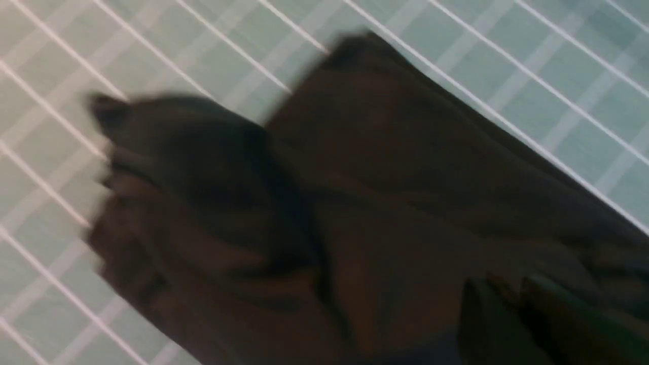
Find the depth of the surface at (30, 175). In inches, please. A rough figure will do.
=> 12in.
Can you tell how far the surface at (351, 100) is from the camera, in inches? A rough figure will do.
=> 12in.
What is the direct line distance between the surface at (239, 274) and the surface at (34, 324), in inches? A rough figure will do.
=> 5in.
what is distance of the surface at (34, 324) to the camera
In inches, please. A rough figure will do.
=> 11in.
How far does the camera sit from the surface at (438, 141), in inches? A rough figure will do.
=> 12in.
